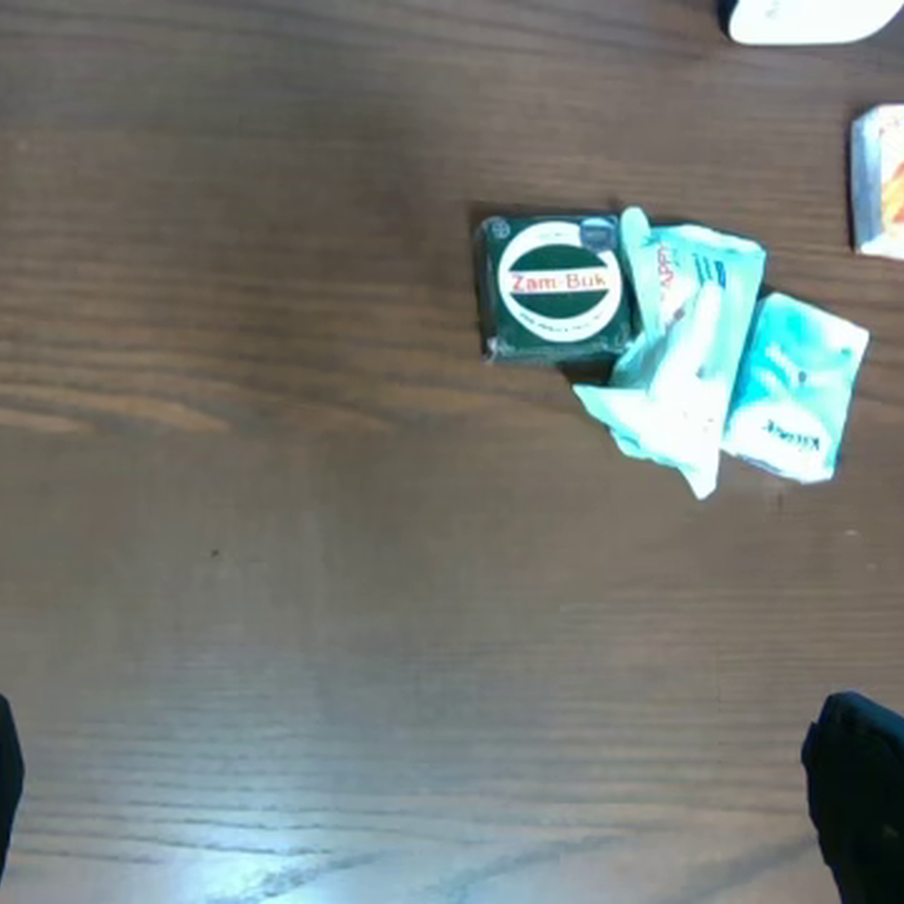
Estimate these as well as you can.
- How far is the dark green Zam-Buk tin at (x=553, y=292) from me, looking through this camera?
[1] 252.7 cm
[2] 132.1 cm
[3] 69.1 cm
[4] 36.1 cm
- 4
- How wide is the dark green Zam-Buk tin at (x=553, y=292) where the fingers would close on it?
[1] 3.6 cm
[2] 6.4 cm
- 2
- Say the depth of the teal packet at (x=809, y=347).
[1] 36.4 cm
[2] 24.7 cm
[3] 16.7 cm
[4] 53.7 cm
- 1
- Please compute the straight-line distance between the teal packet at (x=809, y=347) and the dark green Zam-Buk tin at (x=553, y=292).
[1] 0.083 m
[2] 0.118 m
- 2
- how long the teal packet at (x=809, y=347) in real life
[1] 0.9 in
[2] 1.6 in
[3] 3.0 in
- 3
